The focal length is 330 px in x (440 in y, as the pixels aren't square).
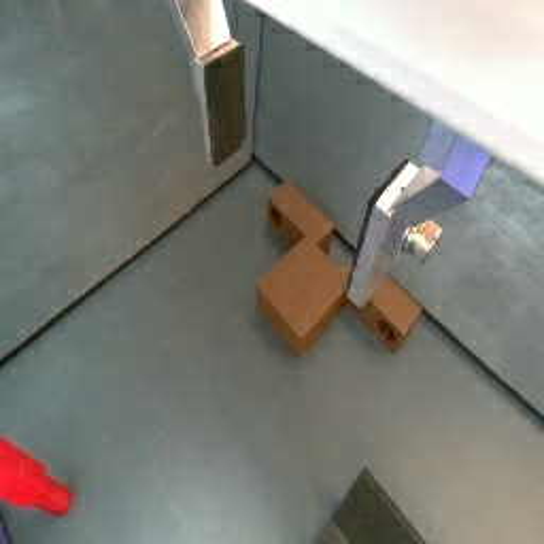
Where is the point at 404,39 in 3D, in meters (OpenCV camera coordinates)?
(0.028, -0.035, 0.066)

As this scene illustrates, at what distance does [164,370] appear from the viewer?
308 mm

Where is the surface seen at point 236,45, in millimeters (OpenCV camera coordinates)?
(-13, -79, 153)

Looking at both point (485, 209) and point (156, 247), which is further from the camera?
point (156, 247)

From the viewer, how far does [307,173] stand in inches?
15.87

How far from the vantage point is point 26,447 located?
0.903 feet

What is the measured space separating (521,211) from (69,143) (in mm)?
422

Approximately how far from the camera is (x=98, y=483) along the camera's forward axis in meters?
0.26

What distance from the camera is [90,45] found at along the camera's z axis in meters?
0.33

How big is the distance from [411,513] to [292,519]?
0.304 ft

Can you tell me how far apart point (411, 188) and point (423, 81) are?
42mm

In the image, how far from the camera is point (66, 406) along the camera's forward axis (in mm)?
291

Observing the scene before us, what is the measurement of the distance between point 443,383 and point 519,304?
0.274 feet

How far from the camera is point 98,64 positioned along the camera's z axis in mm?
330

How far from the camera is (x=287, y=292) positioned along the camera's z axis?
1.026 feet

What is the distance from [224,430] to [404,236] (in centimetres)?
21.8

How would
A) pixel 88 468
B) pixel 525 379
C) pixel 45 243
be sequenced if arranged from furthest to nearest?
pixel 45 243, pixel 525 379, pixel 88 468

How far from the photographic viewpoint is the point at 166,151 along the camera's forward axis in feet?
1.22

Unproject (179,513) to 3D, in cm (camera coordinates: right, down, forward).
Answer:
(-6.6, 13.8, 25.4)

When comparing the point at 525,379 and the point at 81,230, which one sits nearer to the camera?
the point at 525,379

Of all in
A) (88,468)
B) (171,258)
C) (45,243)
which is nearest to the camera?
(88,468)

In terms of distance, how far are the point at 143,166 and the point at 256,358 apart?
0.647ft

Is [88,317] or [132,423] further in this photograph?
[88,317]
